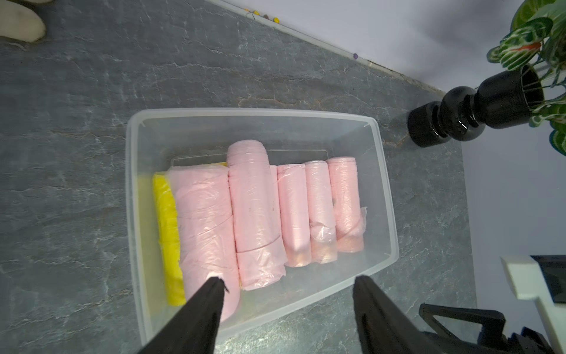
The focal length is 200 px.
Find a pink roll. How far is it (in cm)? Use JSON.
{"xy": [199, 183], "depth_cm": 18.7}
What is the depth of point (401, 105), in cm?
46.8
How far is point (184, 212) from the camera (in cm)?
18.6
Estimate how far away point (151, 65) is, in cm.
26.1
